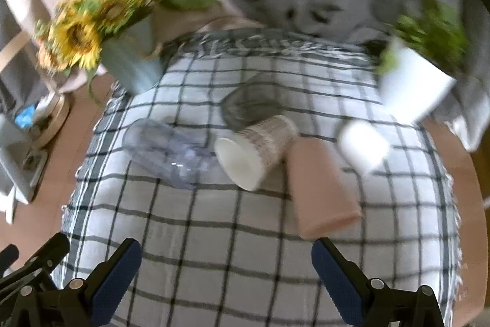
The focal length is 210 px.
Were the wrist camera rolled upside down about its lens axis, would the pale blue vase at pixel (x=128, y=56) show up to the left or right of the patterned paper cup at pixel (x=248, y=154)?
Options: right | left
right
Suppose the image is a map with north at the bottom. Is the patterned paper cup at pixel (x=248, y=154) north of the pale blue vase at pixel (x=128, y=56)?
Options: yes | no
yes
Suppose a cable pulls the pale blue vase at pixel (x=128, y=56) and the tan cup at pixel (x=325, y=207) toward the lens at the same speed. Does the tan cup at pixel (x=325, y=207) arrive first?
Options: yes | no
yes
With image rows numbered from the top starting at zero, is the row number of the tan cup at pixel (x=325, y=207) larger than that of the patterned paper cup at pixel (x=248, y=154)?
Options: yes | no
yes
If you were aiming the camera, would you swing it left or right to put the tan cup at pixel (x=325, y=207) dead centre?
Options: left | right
right
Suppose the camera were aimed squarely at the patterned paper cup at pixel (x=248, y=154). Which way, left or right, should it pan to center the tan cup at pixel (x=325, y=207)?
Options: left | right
right
